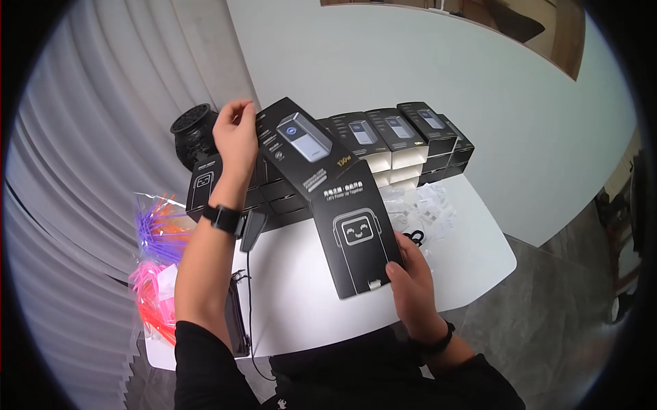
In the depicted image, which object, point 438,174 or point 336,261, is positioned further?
point 438,174

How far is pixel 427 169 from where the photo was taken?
52.9 cm

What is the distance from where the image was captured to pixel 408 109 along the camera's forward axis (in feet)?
1.722

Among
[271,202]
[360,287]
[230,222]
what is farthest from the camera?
[271,202]

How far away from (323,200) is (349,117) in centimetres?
33.9

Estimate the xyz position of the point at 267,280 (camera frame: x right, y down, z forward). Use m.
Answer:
(-0.147, 0.193, 0.488)

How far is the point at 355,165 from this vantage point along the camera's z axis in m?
0.301

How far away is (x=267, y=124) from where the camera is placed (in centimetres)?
32.0

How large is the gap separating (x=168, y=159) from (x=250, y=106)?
1.078 meters

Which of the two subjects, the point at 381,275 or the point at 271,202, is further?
the point at 271,202

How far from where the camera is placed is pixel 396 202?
574 millimetres

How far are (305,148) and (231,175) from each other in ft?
0.391

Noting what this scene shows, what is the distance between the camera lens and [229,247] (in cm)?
29.6

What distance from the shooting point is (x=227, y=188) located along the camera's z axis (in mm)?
288

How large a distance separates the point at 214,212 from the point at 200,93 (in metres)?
1.266

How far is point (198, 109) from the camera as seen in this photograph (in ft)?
3.259

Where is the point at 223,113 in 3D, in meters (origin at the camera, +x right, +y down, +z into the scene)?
(-0.159, -0.140, 0.276)

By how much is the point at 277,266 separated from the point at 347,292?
0.302m

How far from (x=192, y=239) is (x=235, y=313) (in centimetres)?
27.3

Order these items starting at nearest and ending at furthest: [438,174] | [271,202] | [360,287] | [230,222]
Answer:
[360,287] < [230,222] < [271,202] < [438,174]

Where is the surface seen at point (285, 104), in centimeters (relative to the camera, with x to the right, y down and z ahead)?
(-7.1, -17.3, 33.5)

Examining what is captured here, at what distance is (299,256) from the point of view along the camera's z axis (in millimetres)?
522
